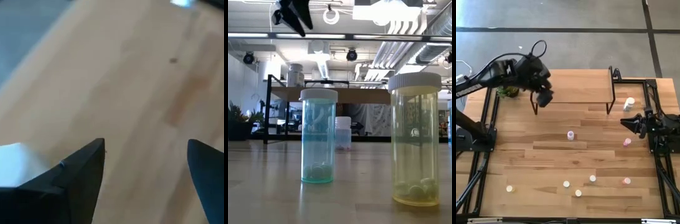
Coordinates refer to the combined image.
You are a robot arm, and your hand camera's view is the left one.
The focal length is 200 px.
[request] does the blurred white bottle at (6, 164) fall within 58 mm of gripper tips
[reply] No.
